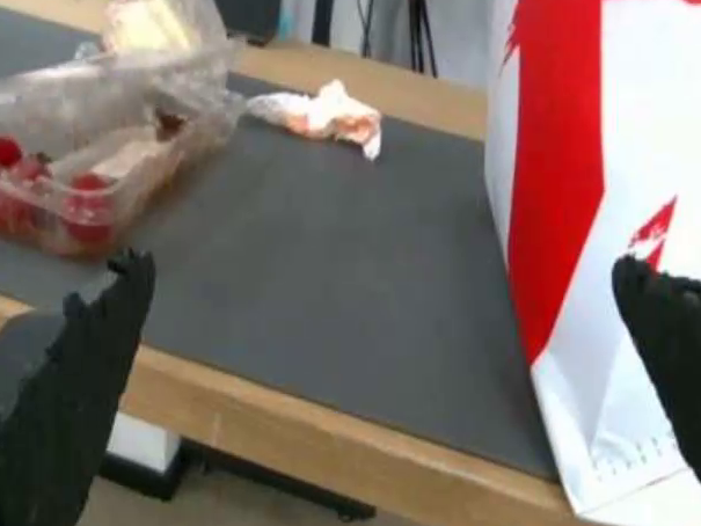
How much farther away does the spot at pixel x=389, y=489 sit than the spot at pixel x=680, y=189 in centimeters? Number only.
4.9
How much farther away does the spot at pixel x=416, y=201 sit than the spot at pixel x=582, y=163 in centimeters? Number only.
21.3
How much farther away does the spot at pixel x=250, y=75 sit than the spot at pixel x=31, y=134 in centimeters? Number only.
28.9
